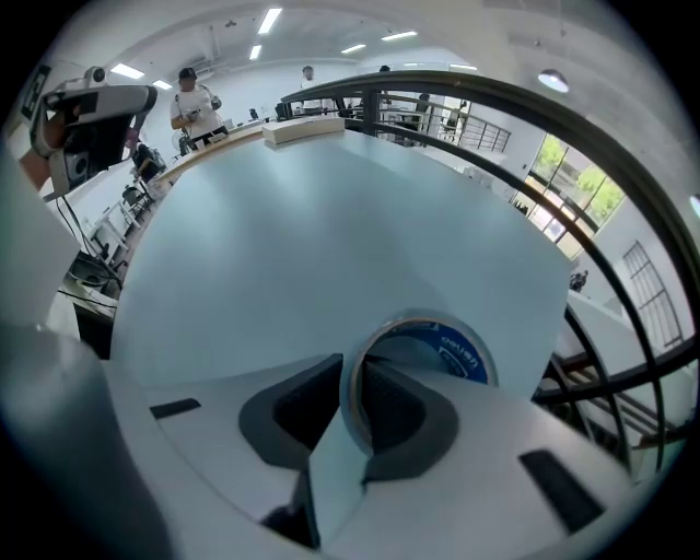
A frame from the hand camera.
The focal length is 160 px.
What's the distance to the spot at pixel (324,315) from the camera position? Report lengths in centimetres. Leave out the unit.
14.2
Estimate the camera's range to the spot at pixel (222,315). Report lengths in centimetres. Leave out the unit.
14.0
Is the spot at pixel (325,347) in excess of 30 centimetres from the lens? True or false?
False
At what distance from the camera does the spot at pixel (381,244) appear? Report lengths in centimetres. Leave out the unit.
19.0
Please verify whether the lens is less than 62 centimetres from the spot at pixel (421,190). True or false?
True
